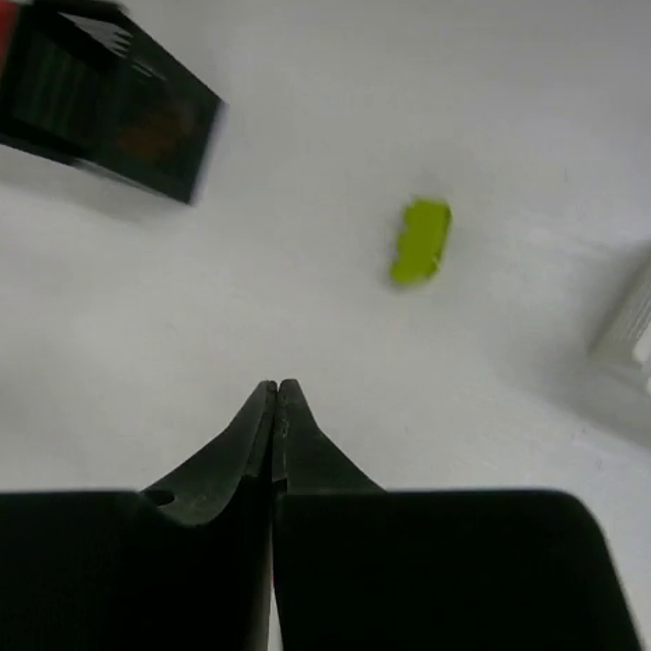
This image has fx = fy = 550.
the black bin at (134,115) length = 0.124 m
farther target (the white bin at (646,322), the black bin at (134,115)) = the black bin
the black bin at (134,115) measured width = 0.075 m
